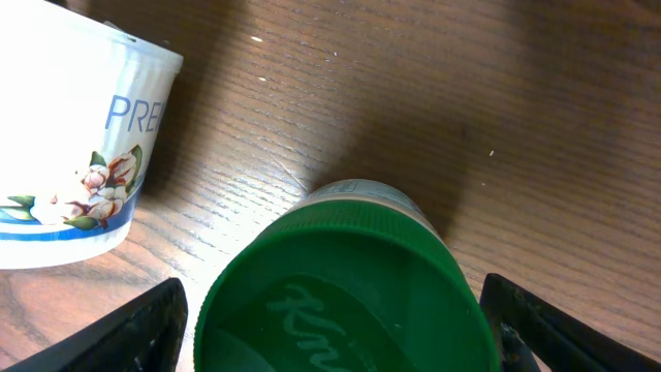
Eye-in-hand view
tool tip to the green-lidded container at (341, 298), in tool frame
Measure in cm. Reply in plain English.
Estimate: 0.3 cm to the right, 2.1 cm up and 1.8 cm back.
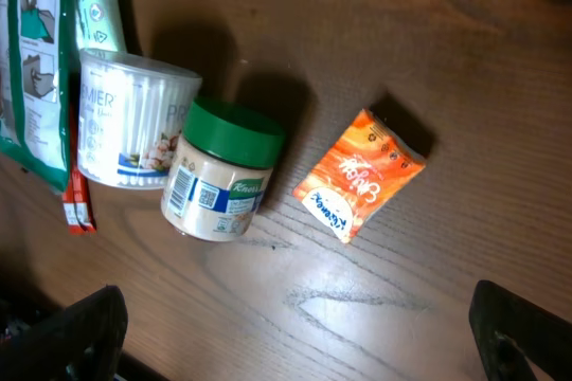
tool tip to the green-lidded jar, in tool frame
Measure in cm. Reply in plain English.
Estimate: 3.8 cm to the left, 1.0 cm up and 12.5 cm forward.
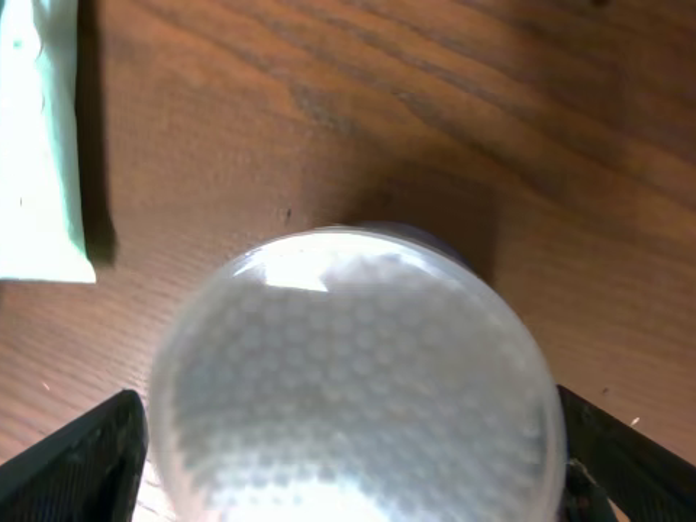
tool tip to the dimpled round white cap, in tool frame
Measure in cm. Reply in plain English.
Estimate: 0.4 cm to the right, 0.5 cm up and 0.4 cm forward.
